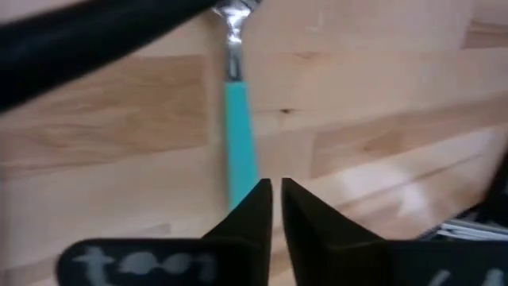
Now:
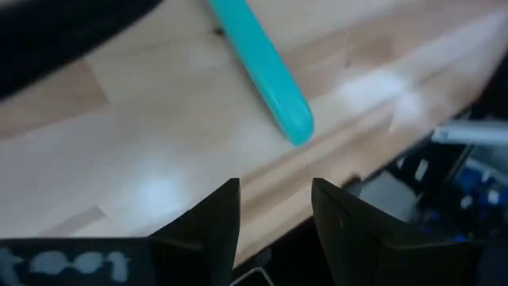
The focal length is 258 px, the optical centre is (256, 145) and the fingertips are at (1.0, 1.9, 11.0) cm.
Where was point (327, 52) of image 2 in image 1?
[350, 138]
